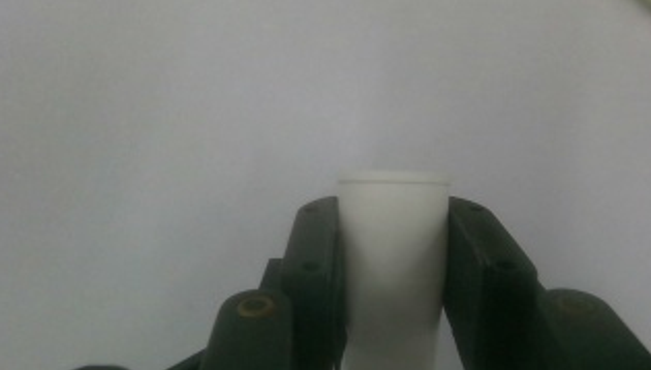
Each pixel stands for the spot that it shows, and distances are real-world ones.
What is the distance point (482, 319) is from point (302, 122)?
0.303ft

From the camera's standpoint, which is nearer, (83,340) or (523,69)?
(83,340)

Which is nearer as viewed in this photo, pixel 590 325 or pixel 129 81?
pixel 590 325

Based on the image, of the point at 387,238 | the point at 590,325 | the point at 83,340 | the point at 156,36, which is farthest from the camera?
the point at 156,36

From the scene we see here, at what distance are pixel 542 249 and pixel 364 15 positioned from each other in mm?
99

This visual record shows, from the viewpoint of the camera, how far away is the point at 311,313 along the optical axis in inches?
2.90

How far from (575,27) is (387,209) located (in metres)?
0.121

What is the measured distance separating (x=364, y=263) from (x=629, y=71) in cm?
13.3

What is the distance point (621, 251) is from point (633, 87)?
0.194 feet

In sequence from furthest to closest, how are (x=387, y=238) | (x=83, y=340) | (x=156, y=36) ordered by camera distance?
(x=156, y=36) → (x=83, y=340) → (x=387, y=238)

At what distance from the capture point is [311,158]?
146mm

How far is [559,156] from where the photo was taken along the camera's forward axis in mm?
150

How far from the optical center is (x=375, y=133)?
149 mm

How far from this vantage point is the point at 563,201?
0.481 feet

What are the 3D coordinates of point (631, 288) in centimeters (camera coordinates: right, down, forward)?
(10.2, 3.4, 14.2)

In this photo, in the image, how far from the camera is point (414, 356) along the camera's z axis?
0.093 m

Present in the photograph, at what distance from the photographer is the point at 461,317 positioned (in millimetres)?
83

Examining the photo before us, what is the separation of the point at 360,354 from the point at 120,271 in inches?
3.20

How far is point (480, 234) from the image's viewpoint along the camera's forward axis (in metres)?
0.084

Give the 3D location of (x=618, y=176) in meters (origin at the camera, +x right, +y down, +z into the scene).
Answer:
(0.101, -0.003, 0.149)

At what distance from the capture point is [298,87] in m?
0.151

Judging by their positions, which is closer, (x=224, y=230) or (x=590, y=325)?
(x=590, y=325)

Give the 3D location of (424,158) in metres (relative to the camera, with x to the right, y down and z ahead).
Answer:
(0.033, -0.009, 0.148)
